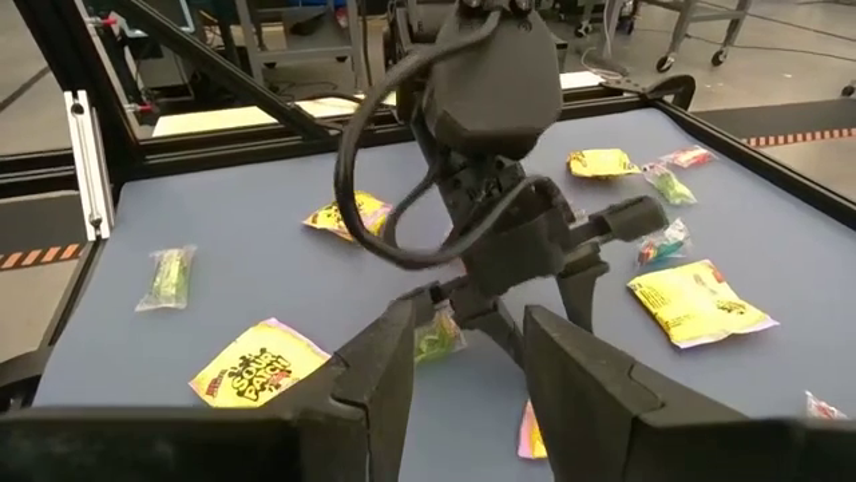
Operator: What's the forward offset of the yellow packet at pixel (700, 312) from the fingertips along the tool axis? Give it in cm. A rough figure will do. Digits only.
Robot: 20
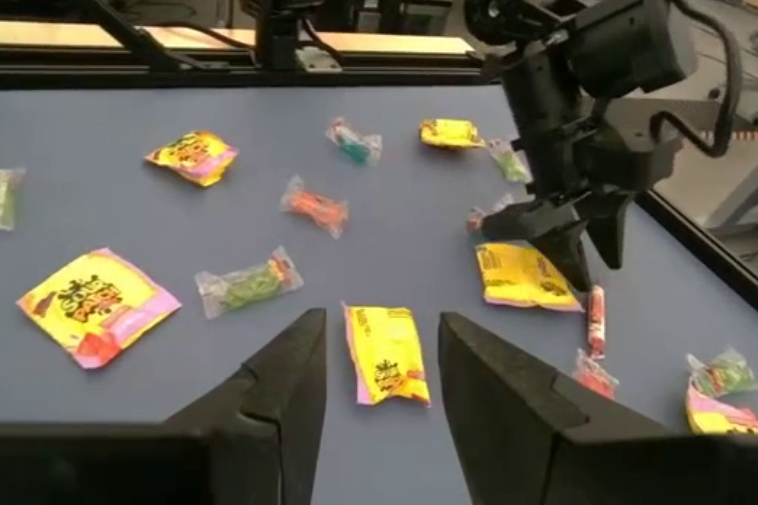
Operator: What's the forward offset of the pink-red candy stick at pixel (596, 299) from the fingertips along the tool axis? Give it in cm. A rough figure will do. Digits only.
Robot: 27
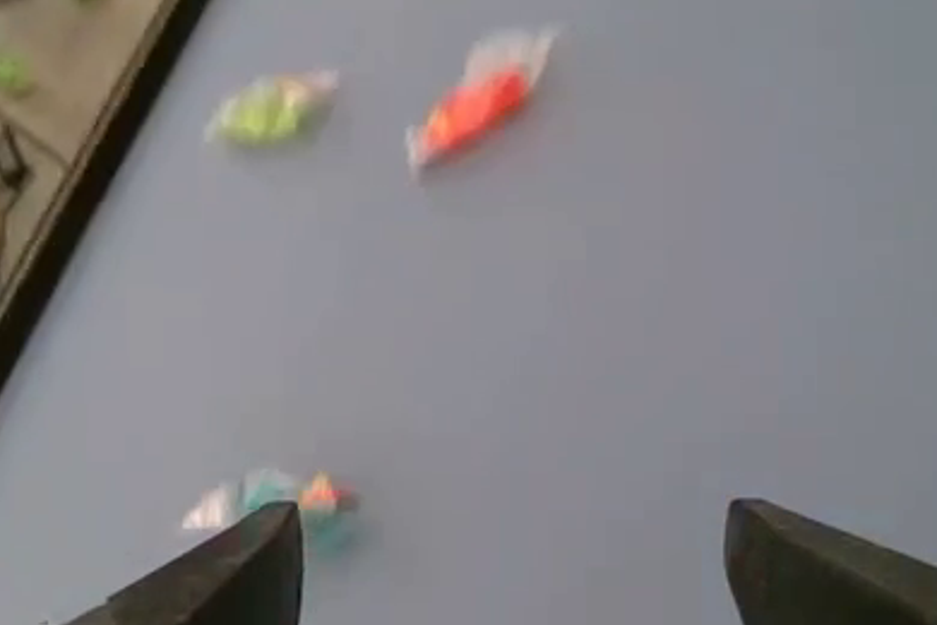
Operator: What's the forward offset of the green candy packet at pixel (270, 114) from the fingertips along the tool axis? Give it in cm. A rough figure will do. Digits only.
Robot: 32
